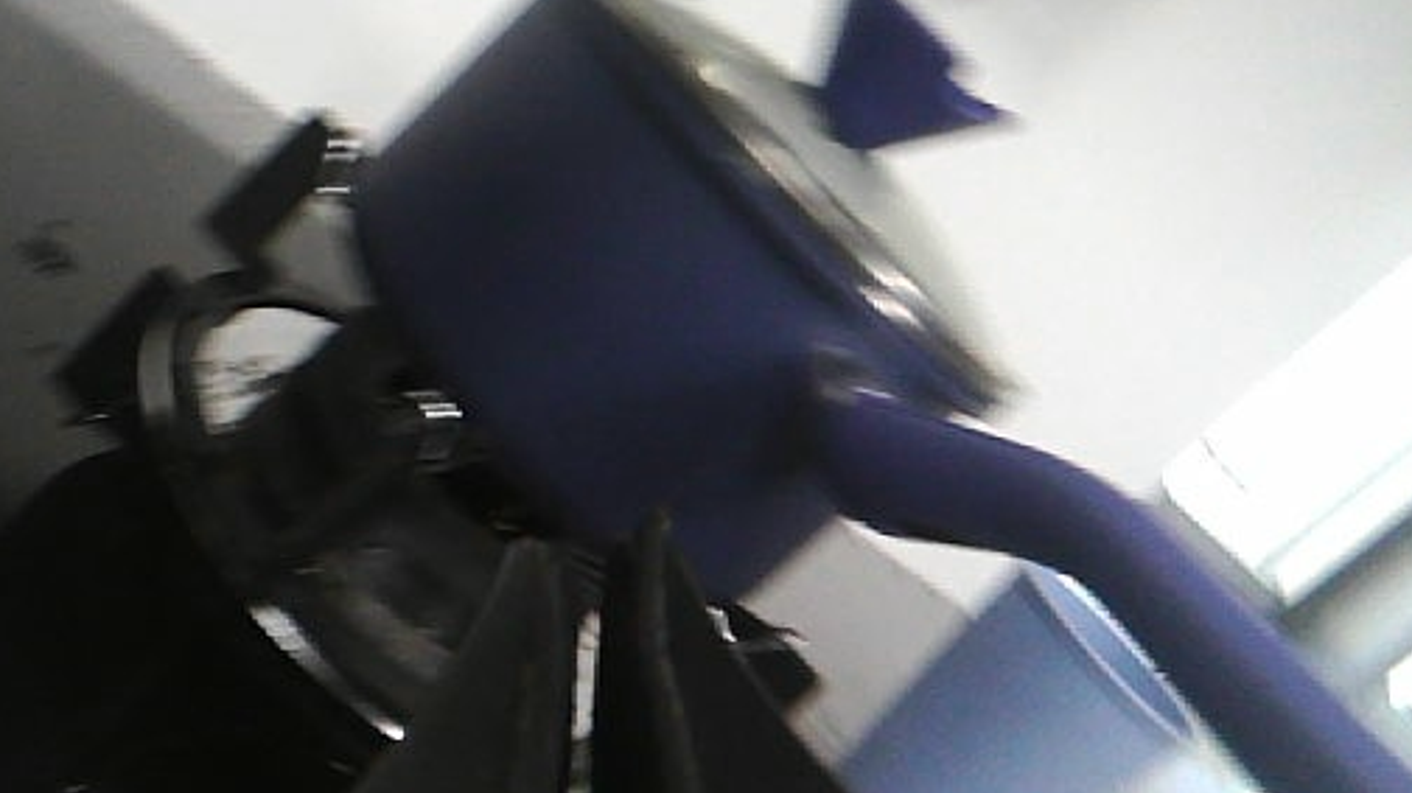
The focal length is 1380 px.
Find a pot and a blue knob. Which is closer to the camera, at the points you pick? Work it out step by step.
Pot: at (626, 309), depth ~ 29.4 cm
Blue knob: at (895, 77), depth ~ 33.9 cm
Depths: 29.4 < 33.9
Closer: pot
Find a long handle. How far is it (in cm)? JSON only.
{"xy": [1096, 545], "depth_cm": 23.3}
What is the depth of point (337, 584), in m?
0.328
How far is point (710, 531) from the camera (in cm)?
30.9
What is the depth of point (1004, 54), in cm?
70.3
